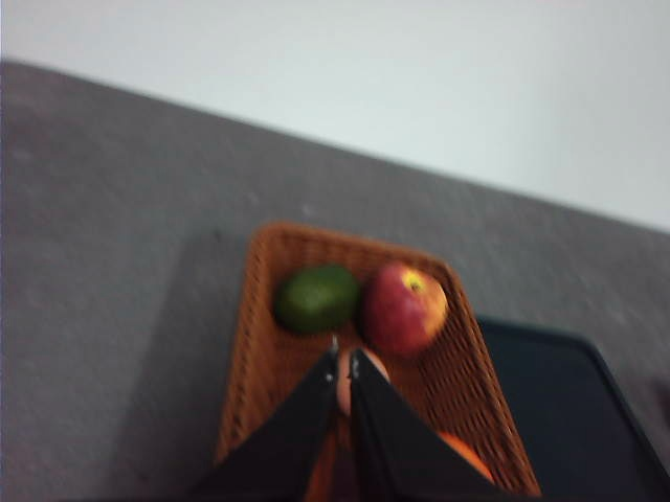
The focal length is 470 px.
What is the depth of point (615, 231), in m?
0.824
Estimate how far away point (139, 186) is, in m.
0.511
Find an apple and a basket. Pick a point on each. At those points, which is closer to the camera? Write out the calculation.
Apple: pixel (405, 309), depth ~ 37.6 cm
Basket: pixel (262, 344), depth ~ 33.8 cm
Comparison: 33.8 < 37.6
Closer to the camera: basket
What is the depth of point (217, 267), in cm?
45.4
